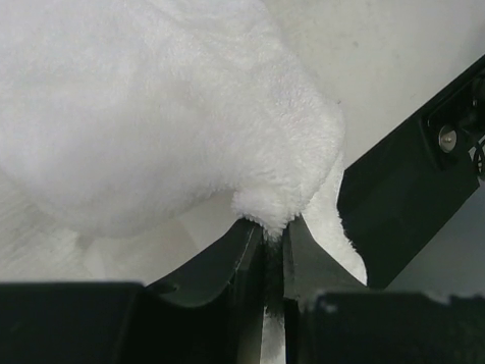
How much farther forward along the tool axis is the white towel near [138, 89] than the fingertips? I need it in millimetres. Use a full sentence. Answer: Along the gripper's pointing direction, the white towel near [138, 89] lies ahead of the fingertips by 81 mm.
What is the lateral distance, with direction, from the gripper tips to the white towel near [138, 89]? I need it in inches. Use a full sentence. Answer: The side offset from the fingertips to the white towel near [138, 89] works out to 2.9 in to the left.
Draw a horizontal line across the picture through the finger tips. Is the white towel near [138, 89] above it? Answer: Yes.
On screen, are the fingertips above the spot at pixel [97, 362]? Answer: Yes.
